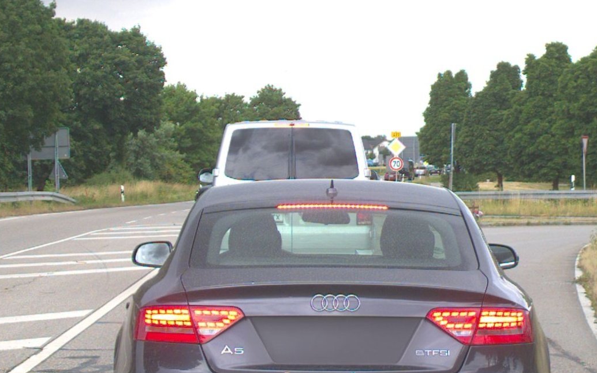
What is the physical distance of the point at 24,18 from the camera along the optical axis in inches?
3021

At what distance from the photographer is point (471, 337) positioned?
295 inches

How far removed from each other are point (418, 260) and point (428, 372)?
19.3 inches

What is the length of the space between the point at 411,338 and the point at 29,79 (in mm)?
68631

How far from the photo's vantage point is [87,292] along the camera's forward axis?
2244 cm

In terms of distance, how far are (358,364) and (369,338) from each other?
0.41 ft

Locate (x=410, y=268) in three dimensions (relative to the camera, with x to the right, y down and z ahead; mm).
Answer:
(440, 322, 7781)

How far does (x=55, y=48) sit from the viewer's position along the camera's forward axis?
3065 inches

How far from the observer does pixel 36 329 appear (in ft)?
57.7

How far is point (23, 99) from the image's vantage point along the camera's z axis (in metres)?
75.6

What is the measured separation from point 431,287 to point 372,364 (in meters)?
0.37

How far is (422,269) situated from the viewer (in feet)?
26.2

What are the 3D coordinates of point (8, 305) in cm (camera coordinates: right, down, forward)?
(-297, 121, 2038)

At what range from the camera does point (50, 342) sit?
16.2 m

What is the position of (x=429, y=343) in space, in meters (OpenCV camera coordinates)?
(0.50, 0.59, 7.50)

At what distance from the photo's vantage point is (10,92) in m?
75.5
